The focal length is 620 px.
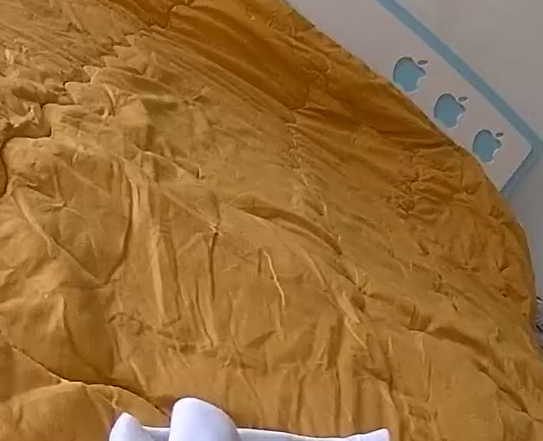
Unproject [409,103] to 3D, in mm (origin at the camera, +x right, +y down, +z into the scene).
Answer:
(368, -321, 1639)

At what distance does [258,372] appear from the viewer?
38.0cm

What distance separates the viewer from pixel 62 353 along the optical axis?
27.6 centimetres

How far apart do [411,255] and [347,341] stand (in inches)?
24.61

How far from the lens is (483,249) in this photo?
1.565 metres

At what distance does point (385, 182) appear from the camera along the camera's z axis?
1.462 meters

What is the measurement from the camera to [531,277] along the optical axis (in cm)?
166.7

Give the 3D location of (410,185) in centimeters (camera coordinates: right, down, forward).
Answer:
(34.2, -9.4, 153.1)

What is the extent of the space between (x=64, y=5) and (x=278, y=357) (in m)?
0.744

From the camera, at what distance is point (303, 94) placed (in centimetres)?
146.8

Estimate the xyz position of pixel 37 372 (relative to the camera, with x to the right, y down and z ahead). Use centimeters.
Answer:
(-10.1, 6.4, 25.2)

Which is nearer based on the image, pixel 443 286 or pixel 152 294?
pixel 152 294

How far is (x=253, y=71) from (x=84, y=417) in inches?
47.67

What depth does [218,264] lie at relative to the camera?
1.479 feet

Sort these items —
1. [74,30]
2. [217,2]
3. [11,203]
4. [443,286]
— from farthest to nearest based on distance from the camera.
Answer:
[217,2] > [443,286] > [74,30] > [11,203]

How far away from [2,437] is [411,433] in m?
0.342

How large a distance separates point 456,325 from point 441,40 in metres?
1.349

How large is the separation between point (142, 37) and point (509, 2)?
1.289 m

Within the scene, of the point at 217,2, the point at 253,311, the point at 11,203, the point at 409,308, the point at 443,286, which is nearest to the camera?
the point at 11,203

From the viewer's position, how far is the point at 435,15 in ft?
6.033

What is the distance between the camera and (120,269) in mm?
374

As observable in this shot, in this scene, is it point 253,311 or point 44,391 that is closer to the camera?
point 44,391

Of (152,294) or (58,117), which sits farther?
(58,117)
